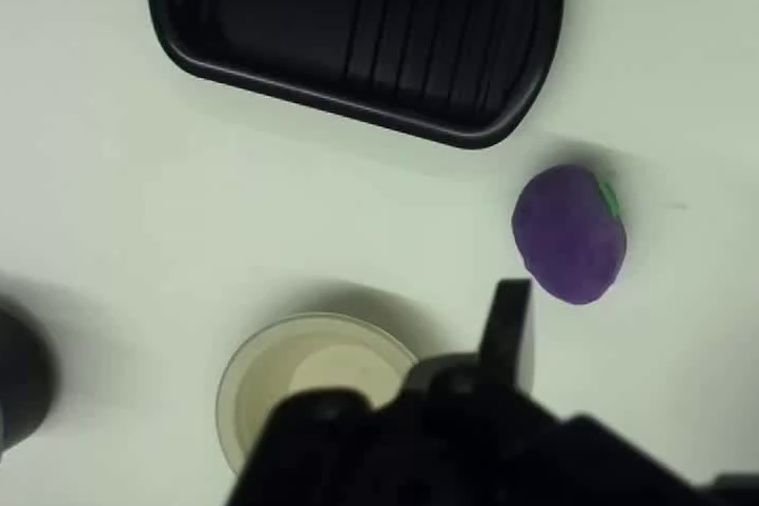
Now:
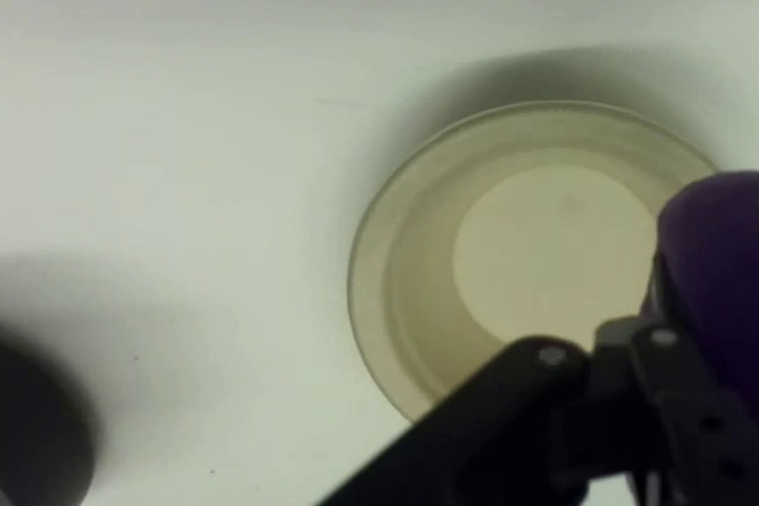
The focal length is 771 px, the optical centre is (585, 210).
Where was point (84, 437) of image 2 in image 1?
[46, 399]
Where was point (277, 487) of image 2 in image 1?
[140, 471]
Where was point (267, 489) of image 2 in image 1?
[134, 470]
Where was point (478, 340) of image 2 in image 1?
hidden
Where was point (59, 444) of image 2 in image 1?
[33, 398]
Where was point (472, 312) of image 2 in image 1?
hidden
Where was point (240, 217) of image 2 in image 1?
[187, 308]
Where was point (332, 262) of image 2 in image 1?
[226, 349]
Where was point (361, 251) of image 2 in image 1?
[238, 351]
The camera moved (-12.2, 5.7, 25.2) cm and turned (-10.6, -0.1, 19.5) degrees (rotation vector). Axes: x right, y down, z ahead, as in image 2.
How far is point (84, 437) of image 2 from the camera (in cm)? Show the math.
In image 1: (46, 399)
Lens distortion: small
With the camera's turn undone = (46, 399) rotated by (10.6, 0.1, -19.5) degrees = (139, 414)
Shift in x = 139 − 84 = 55 px
Pixels from centre = 139 − 585 = -446 px
Depth = (focal length × move right − pixels from centre × move ahead) ÷ shift = (771 × (-12.2) − (-446) × 25.2) ÷ 55 = (-9406.2 − (-11239.2)) ÷ 55 = 1833 ÷ 55 = 33.3 cm
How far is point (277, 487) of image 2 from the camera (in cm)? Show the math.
In image 1: (140, 471)
Lens distortion: small
With the camera's turn undone = (140, 471) rotated by (10.6, 0.1, -19.5) degrees = (251, 445)
Shift in y = 445 − 487 = -42 px
Pixels from centre = 445 − 210 = 235 px
Depth = (focal length × move down − pixels from centre × move ahead) ÷ shift = (771 × 5.7 − 235 × 25.2) ÷ (-42) = (4394.7 − 5922) ÷ (-42) = -1527.3 ÷ (-42) = 36.4 cm
